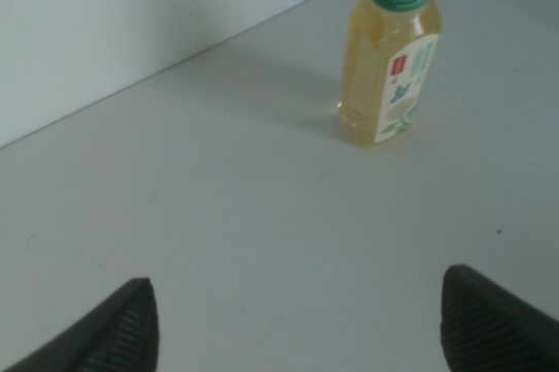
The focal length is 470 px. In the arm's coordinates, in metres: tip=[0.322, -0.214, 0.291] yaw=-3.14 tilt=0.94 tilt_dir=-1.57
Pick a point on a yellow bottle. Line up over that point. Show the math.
Yellow bottle: pixel (393, 31)
Spot straight below the gripper: below the picture
Offset right in the picture ≈ 0.072 m
Offset up in the picture ≈ 0.234 m
Picture right, in the arm's axes = (cos(yaw), sin(yaw)) = (cos(-3.14), sin(-3.14)) = (-1.000, -0.002)
Picture up, in the arm's axes = (-sin(yaw), cos(yaw)) = (0.002, -1.000)
Move = offset right · picture right + offset up · picture up = 0.072 · (-1.000, -0.002) + 0.234 · (0.002, -1.000) = (-0.072, -0.234) m
New position = tip + move = (0.322, -0.214) + (-0.072, -0.234) = (0.250, -0.448) m
Length of the move = √((-0.072)² + (-0.234)²) = 0.245 m
Lined up before moving (within 0.02 m)? 0.245 ≥ 0.02, so no
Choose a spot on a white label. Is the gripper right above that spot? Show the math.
White label: pixel (409, 62)
Spot straight below the gripper: below the picture
Offset right in the picture ≈ 0.088 m
Offset up in the picture ≈ 0.231 m
Picture right, in the arm's axes = (cos(yaw), sin(yaw)) = (cos(-3.14), sin(-3.14)) = (-1.000, -0.002)
Picture up, in the arm's axes = (-sin(yaw), cos(yaw)) = (0.002, -1.000)
Move = offset right · picture right + offset up · picture up = 0.088 · (-1.000, -0.002) + 0.231 · (0.002, -1.000) = (-0.088, -0.231) m
New position = tip + move = (0.322, -0.214) + (-0.088, -0.231) = (0.234, -0.445) m
Length of the move = √((-0.088)² + (-0.231)²) = 0.247 m
Lined up (within 0.02 m)? 0.247 ≥ 0.02, so no
